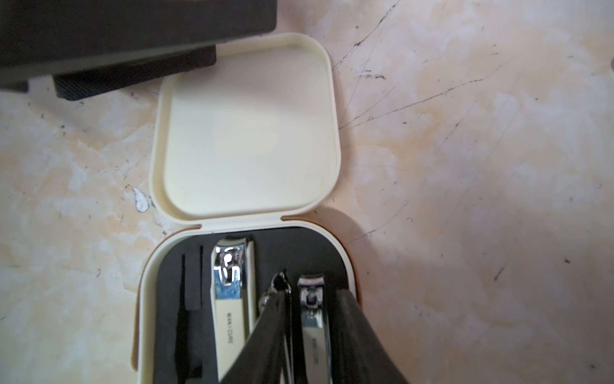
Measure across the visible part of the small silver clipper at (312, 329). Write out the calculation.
True size ≈ 1.2 cm
Endpoints: (302, 330), (327, 328)
Apparent size = √((327 - 302)² + (330 - 328)²) = 25 px
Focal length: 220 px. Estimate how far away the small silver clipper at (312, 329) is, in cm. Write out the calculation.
Distance = focal length · true size / apparent size = 220 · 1.2 / 25 = 10.6 cm
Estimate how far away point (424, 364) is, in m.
0.108
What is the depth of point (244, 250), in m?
0.110
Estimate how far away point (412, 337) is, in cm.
11.0
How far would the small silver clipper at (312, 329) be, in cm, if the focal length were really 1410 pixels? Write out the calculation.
Distance = focal length · true size / apparent size = 1410 · 1.2 / 25 = 67.7 cm
